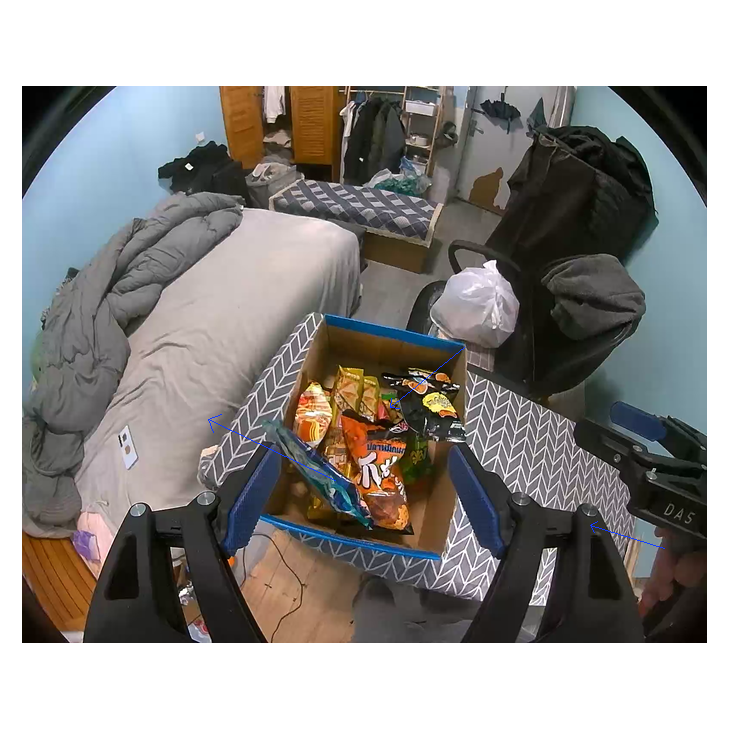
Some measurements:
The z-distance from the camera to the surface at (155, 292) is 84 centimetres.
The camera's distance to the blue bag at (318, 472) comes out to 23 centimetres.
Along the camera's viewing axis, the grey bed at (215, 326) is 80 centimetres out.
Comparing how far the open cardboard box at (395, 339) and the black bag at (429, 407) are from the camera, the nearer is the black bag.
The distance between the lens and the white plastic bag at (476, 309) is 65 centimetres.
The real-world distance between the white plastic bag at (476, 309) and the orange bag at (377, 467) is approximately 55 centimetres.
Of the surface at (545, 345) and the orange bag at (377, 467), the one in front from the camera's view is the orange bag at (377, 467).
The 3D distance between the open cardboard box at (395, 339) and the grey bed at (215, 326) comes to 70 centimetres.
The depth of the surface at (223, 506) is 7 centimetres.
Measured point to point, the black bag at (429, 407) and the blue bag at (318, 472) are 13 centimetres apart.
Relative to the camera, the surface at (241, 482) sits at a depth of 9 centimetres.
